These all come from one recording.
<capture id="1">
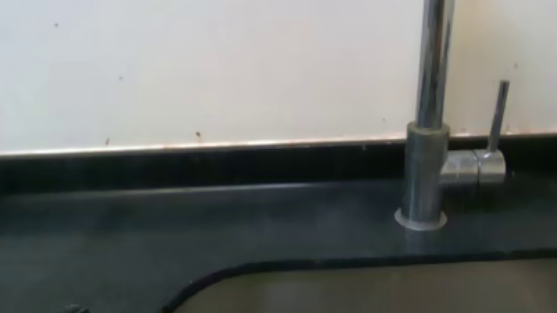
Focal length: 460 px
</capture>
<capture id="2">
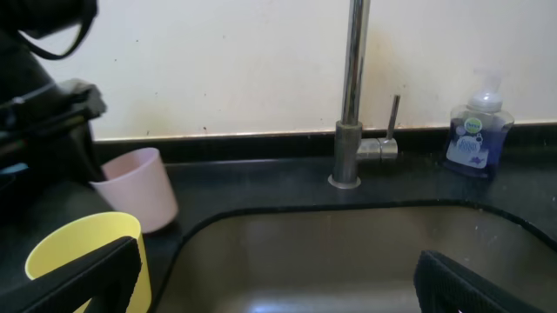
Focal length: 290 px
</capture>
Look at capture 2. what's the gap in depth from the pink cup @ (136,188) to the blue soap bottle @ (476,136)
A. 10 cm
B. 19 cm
A
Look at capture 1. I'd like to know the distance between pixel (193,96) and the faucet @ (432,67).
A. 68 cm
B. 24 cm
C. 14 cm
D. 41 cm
B
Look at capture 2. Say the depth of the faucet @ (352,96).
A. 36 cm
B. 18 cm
A
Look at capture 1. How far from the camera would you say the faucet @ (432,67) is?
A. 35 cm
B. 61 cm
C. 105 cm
A
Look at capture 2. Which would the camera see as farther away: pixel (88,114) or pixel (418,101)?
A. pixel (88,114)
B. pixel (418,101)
B
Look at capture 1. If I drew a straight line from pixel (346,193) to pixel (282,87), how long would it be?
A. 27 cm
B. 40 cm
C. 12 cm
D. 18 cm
C
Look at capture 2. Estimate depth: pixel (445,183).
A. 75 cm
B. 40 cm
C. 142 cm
B
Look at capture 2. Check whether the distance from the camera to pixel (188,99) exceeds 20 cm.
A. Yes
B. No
A
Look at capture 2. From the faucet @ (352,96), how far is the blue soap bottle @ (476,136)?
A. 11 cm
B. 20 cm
B
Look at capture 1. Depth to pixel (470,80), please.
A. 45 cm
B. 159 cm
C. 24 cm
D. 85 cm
A
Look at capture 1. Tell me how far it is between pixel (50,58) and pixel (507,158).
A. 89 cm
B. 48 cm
B
